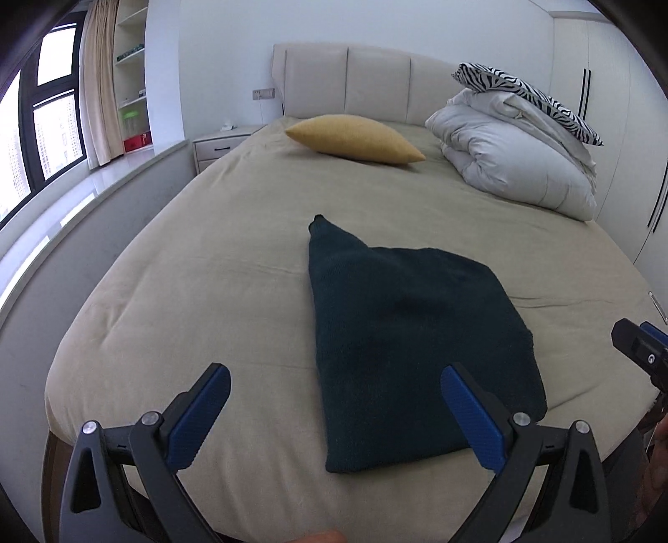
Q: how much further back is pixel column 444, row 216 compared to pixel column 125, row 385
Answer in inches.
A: 11.4
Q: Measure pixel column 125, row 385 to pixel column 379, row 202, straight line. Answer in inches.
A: 20.0
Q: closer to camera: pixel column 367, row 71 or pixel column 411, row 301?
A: pixel column 411, row 301
